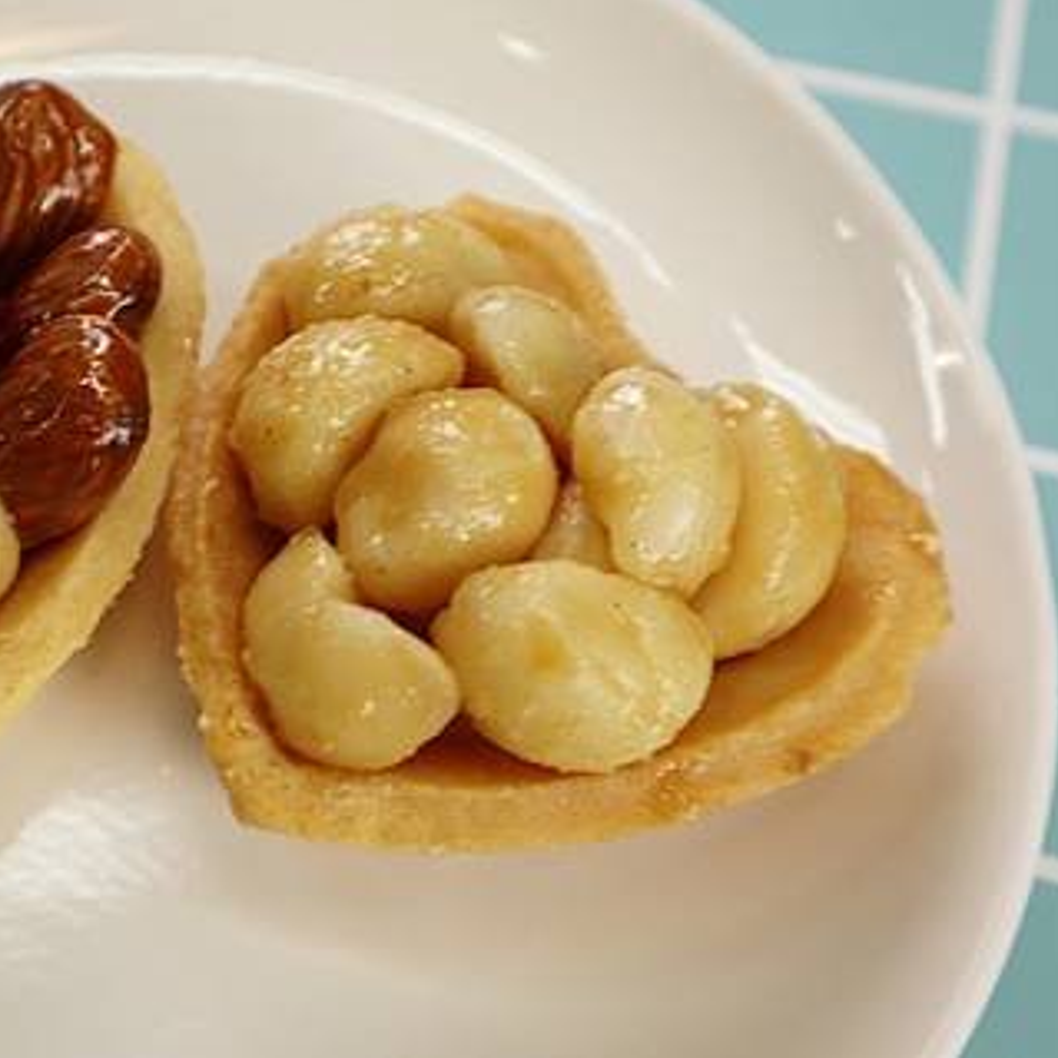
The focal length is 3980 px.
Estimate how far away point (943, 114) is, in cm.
39.0
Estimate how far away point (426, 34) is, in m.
0.37
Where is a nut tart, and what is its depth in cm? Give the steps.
Location: (519, 552)
Endpoints: (180, 459), (910, 671)
Size in pixels = sqrt((910 - 180)^2 + (671 - 459)^2) = 760 px
Real size: about 6.0 cm
Distance from the camera = focal length * real size / size in pixels = 3980 * 6.0 / 760 = 31.4 cm
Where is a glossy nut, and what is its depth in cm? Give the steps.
Location: (575, 664)
Endpoints: (429, 631), (704, 694)
Size in pixels = sqrt((704 - 429)^2 + (694 - 631)^2) = 282 px
Real size: about 2.2 cm
Distance from the camera = focal length * real size / size in pixels = 3980 * 2.2 / 282 = 31.0 cm
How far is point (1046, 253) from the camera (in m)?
0.38
